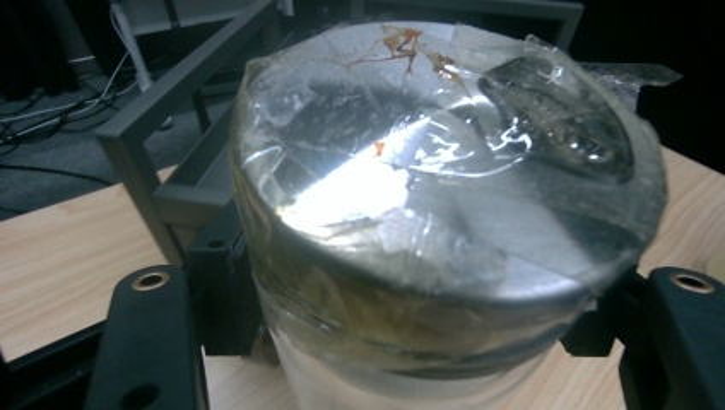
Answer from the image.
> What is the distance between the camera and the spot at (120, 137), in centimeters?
About 15.6 centimeters.
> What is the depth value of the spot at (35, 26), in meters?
About 1.683 meters.
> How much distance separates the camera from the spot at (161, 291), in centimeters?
About 6.8 centimeters.
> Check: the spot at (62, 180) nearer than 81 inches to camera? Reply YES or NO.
YES.
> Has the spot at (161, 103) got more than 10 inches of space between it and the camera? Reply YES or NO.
NO.
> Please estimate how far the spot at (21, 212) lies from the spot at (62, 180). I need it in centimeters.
About 17.8 centimeters.
